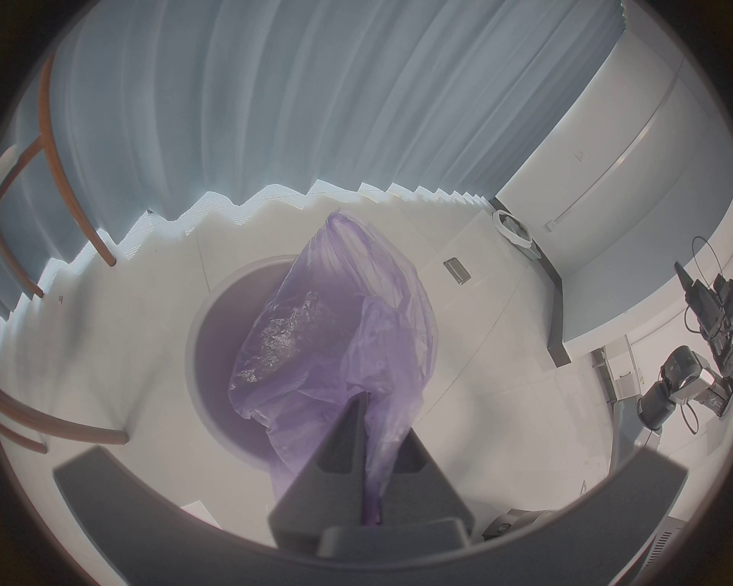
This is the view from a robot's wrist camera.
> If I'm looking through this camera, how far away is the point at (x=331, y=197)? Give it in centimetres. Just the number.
72.2
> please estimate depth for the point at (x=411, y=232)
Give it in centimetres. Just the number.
80.5
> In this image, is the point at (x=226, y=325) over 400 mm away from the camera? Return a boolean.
false
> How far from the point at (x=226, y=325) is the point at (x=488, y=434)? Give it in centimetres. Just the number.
70.0
